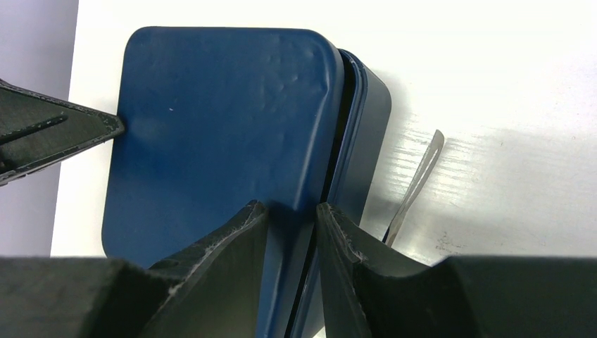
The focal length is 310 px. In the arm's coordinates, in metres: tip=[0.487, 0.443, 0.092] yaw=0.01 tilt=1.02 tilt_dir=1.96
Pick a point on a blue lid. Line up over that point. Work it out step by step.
Blue lid: at (231, 91)
Spot straight below the gripper: (289, 205)
Error right in the image: about -0.035 m
Error up in the image: about 0.060 m
Image right, in the arm's axes = (cos(yaw), sin(yaw)) = (cos(0.01), sin(0.01)) = (1.000, 0.010)
Image up, in the arm's axes = (-sin(yaw), cos(yaw)) = (-0.010, 1.000)
Move = error right * image right + error up * image up = -0.035 * (1.000, 0.010) + 0.060 * (-0.010, 1.000) = (-0.036, 0.060) m
New position = tip + move = (0.487, 0.443) + (-0.036, 0.060) = (0.451, 0.503) m
Distance to move = sqrt((-0.036)^2 + 0.060^2) = 0.070 m
Already lined up (within 0.02 m)? 0.070 >= 0.02, so no
